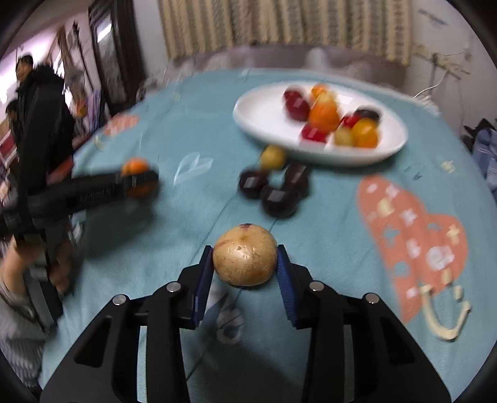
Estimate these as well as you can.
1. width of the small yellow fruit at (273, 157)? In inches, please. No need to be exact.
Somewhere near 1in.
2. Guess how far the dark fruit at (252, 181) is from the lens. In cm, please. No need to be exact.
About 16cm from the camera.
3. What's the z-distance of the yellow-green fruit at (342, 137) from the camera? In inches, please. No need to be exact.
It's about 7in away.
